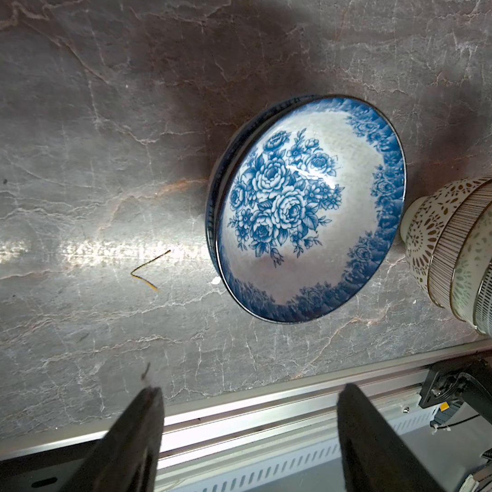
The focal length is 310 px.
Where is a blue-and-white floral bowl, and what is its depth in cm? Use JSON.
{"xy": [311, 201], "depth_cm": 21.2}
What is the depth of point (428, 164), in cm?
28.7
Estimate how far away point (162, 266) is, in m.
0.213
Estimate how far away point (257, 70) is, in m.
0.194
